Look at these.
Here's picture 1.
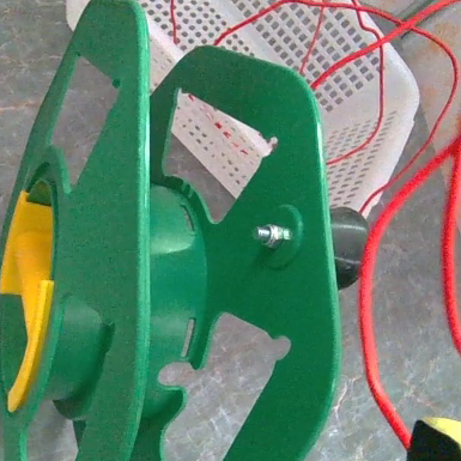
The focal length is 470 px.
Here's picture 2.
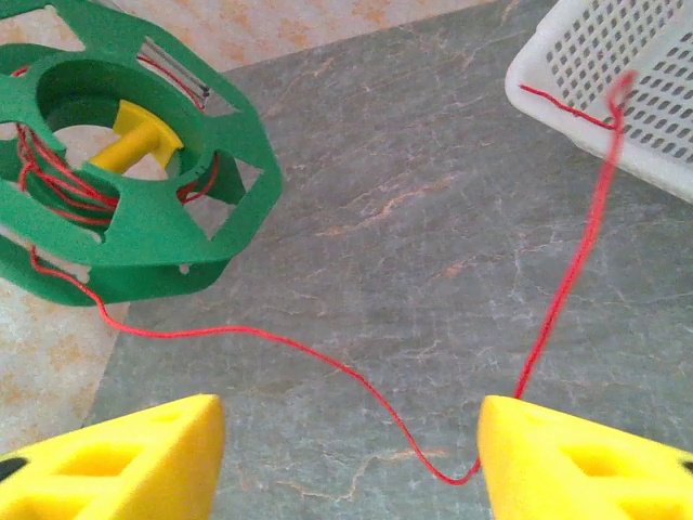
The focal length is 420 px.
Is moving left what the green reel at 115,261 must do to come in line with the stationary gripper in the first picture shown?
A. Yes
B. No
B
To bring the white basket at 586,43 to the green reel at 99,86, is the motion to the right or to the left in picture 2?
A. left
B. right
A
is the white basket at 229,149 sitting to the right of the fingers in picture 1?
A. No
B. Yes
B
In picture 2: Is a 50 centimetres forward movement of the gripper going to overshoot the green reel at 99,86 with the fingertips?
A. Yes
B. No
A
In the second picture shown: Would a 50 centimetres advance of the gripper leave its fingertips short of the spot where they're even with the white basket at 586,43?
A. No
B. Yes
A
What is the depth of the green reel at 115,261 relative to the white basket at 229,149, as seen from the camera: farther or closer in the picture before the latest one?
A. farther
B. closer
B
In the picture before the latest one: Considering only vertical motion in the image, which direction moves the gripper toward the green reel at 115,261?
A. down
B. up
B
